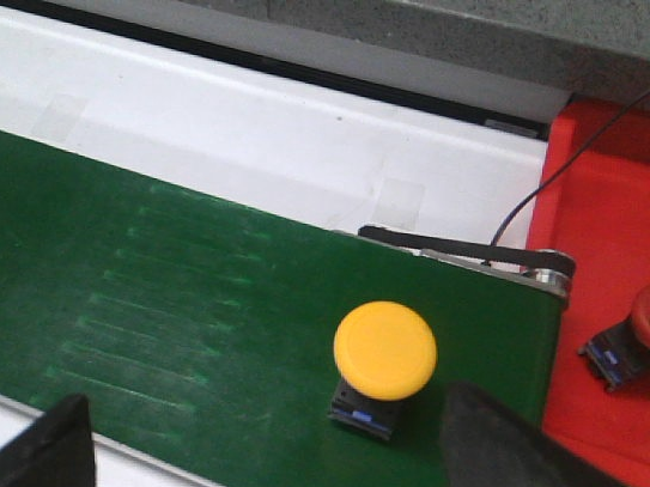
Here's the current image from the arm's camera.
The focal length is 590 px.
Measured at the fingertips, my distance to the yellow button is 126 millimetres.
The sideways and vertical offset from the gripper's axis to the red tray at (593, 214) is 218 millimetres to the right and 33 millimetres down.
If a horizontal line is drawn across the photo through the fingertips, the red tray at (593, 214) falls above it.
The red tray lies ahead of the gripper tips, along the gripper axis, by 293 millimetres.
